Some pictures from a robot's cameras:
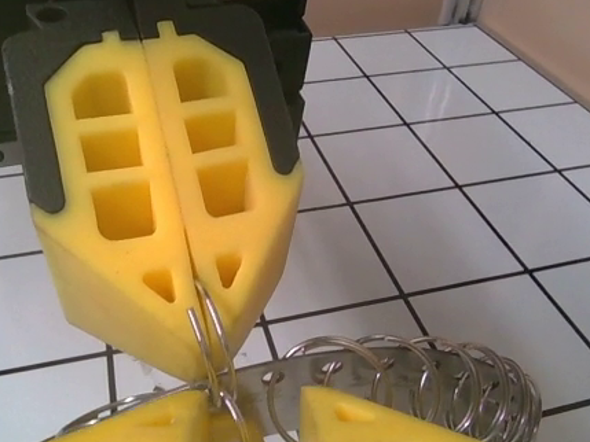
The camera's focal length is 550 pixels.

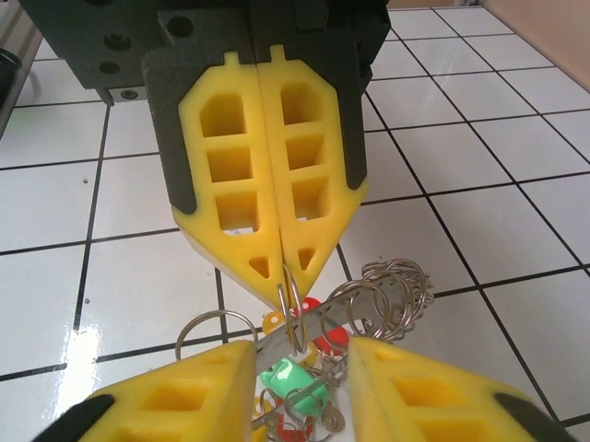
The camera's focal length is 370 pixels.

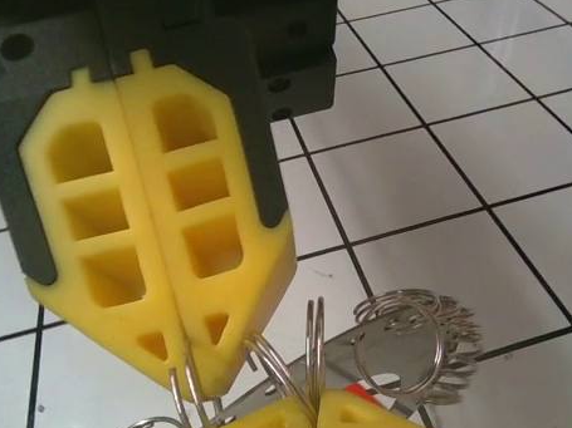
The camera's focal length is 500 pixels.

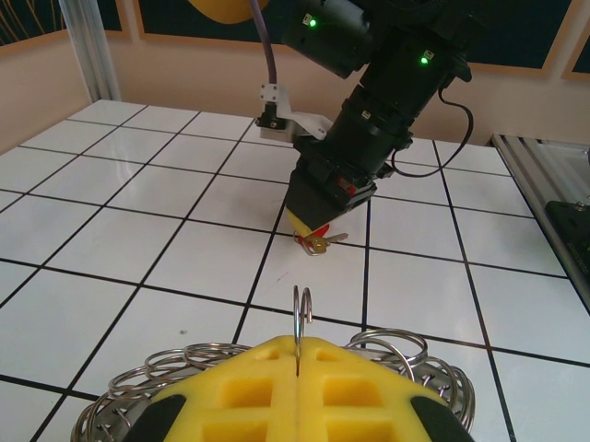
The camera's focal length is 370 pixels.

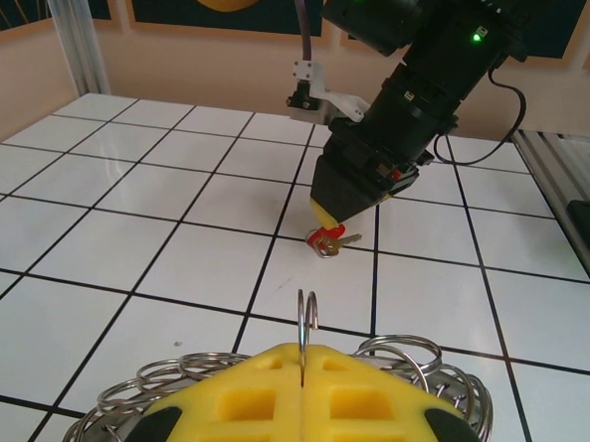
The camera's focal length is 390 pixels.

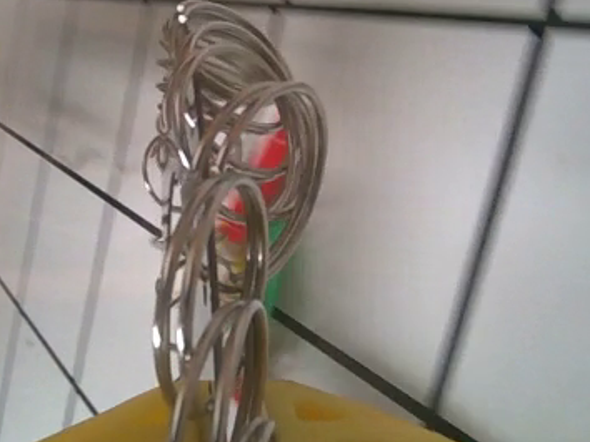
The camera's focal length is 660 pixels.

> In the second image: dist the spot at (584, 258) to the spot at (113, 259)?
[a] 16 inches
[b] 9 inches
a
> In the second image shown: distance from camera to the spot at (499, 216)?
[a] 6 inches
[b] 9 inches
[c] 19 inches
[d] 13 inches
d
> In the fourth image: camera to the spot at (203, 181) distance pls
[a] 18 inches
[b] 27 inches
a
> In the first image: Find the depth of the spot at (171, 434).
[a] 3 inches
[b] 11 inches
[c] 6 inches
a
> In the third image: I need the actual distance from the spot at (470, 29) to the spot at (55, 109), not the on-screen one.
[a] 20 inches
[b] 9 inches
a
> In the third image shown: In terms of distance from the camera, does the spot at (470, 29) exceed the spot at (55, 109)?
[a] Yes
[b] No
a
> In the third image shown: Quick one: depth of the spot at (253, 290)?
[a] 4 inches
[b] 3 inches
a
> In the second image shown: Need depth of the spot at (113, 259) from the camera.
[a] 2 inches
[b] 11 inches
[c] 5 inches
b
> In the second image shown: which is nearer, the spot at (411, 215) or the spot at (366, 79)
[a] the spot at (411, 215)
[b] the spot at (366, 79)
b
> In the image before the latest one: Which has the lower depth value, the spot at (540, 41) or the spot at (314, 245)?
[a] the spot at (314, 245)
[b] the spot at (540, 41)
a
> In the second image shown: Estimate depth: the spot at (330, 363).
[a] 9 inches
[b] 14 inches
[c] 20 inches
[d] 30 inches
a
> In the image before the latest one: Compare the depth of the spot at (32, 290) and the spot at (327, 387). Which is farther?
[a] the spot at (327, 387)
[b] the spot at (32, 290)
b
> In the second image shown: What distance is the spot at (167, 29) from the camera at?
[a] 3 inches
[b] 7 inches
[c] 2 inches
a
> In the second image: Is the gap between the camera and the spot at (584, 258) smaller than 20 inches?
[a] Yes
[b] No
a
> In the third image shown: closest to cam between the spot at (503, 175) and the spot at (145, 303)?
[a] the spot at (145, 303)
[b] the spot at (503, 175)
a
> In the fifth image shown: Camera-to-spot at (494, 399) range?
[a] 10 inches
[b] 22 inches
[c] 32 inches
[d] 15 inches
a
